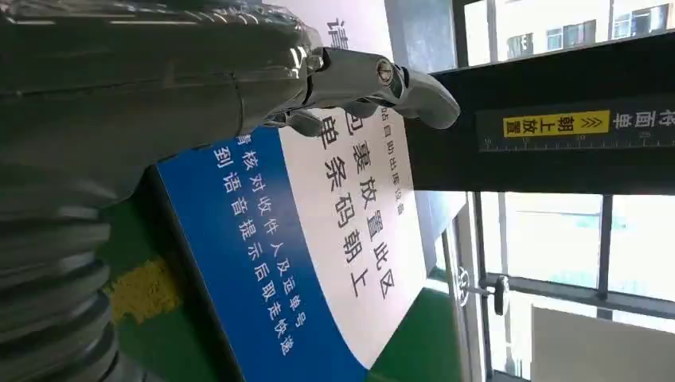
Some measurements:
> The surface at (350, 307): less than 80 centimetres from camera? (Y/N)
Y.
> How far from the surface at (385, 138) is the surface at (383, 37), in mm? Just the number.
113
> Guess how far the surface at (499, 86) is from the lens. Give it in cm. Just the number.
34.9
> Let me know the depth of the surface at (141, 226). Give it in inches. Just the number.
8.4
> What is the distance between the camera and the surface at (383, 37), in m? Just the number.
0.383
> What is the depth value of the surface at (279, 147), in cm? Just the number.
26.1
